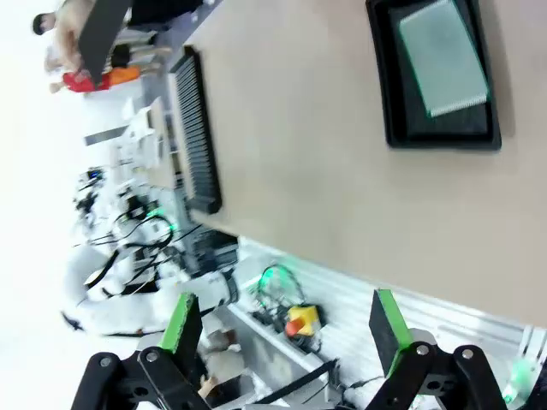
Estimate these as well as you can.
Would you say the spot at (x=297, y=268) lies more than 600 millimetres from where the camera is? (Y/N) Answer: Y.
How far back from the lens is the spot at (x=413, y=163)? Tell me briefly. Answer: About 348 millimetres from the camera.
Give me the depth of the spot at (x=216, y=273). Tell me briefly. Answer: About 1020 millimetres from the camera.
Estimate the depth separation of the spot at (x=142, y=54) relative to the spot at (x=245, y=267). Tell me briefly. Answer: 2728 millimetres, approximately.
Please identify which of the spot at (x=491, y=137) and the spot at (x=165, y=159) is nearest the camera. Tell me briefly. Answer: The nearer one is the spot at (x=491, y=137).
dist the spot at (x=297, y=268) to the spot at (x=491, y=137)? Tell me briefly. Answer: 716 millimetres
